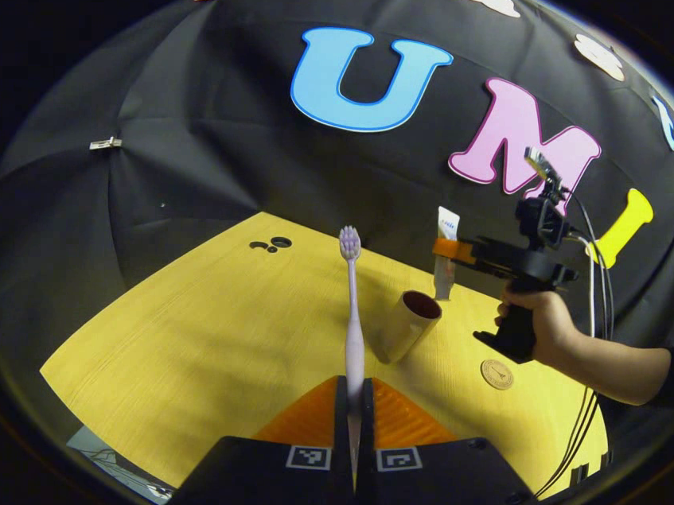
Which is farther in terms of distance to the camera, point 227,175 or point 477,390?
point 227,175

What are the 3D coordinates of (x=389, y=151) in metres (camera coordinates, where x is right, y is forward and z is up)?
(0.113, 0.523, 0.259)

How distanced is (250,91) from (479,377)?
86.4 cm

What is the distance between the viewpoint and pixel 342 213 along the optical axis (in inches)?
25.62

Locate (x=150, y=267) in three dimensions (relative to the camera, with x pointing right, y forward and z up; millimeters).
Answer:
(-538, 590, -37)

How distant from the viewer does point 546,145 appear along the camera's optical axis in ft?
1.268

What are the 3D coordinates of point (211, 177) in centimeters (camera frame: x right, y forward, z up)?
(-34.2, 60.5, 23.3)

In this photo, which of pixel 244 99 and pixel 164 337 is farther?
pixel 244 99

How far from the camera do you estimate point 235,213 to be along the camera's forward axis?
0.698 metres

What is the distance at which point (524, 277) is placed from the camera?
20.4 centimetres

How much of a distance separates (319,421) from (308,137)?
60.3cm

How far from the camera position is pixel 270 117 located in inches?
20.34

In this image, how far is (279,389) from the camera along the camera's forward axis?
0.270m

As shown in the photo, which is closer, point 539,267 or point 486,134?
point 539,267

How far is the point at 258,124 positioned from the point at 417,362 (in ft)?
2.208

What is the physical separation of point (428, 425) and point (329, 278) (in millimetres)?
466

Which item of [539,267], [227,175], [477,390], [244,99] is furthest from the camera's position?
[227,175]

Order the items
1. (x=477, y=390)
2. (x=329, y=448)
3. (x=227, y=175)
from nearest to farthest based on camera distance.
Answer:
1. (x=329, y=448)
2. (x=477, y=390)
3. (x=227, y=175)

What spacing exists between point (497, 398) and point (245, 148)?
0.834 m

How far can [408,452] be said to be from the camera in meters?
0.055

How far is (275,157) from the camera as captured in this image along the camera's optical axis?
0.589m

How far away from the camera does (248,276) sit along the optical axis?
46.2cm

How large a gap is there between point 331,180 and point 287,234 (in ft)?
0.636
